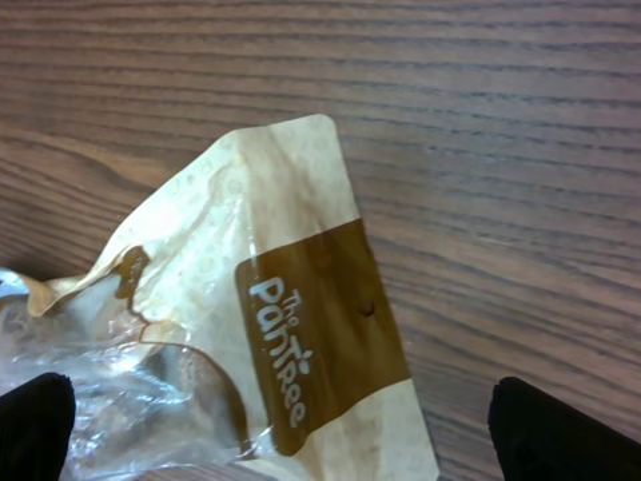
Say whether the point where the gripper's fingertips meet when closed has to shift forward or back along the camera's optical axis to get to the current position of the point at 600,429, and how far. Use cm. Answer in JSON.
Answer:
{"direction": "back", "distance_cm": 2.3}

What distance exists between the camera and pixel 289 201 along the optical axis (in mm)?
160

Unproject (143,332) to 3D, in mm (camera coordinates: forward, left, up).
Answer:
(167, 71, -37)

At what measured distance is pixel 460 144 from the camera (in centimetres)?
17.1

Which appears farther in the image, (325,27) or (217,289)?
(325,27)

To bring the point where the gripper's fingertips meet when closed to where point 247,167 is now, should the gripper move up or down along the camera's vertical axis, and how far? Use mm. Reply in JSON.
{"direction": "up", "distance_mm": 60}

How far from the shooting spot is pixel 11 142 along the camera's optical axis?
0.198 metres

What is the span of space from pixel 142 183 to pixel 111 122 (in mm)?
32

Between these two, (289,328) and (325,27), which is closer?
(289,328)

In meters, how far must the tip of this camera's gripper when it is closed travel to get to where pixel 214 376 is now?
0.071

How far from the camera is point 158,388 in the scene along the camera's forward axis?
169 mm

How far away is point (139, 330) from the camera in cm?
16.8

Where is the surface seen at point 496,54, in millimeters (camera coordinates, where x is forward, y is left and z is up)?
(166, -65, 70)

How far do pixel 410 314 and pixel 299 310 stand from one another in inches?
1.96

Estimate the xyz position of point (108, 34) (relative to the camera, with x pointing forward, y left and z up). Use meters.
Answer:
(0.187, 0.095, 0.093)

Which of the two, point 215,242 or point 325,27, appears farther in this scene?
point 325,27

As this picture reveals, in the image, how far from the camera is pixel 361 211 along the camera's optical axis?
178 mm

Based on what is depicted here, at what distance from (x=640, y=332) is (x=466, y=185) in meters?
0.082

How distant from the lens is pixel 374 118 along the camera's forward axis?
174 mm

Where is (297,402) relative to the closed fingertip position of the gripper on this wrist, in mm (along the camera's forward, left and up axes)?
(60, 0, -23)

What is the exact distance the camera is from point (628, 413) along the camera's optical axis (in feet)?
0.562

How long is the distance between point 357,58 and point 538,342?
131 mm

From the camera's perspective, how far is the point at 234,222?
5.93 inches

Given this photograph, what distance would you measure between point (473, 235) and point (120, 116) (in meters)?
0.160

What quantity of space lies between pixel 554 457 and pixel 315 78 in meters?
0.149
